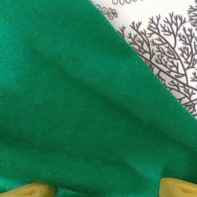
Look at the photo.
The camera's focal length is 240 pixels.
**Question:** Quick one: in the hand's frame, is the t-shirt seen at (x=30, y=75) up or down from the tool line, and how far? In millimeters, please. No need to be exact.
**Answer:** 42mm up

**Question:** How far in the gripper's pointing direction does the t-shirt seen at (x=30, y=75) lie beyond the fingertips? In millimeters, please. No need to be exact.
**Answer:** 15mm

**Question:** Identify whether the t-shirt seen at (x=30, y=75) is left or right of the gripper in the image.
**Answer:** left

